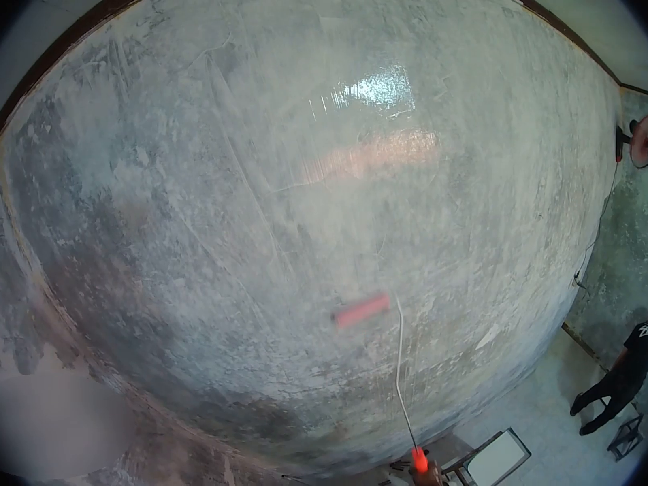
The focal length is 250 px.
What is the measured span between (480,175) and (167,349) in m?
0.715

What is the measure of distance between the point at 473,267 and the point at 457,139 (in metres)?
0.306

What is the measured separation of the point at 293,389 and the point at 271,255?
0.384 m

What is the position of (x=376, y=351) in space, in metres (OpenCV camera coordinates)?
(0.125, 0.259, 0.548)

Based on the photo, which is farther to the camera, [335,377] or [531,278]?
[531,278]

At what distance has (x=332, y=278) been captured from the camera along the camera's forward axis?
0.422 m

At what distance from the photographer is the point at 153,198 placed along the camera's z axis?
0.287 m

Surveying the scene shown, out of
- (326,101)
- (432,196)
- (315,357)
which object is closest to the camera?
(326,101)

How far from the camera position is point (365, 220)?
1.284ft

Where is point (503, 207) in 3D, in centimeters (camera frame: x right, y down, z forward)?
(41.6, -8.3, 46.3)

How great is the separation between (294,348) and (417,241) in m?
0.320

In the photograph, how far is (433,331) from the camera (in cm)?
58.4

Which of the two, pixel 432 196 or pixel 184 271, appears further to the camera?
pixel 432 196

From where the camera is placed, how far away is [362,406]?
2.229ft

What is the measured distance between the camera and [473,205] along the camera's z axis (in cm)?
43.3

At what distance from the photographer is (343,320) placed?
47.1 centimetres

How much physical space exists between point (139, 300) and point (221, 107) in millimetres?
340

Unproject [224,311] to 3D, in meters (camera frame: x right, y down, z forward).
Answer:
(-0.171, 0.117, 0.393)

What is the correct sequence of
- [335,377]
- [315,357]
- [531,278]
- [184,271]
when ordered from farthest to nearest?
[531,278], [335,377], [315,357], [184,271]

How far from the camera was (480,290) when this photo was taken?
22.29 inches

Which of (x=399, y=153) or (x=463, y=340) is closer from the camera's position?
(x=399, y=153)

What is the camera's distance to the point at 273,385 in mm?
517

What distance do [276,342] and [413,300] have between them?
297 millimetres
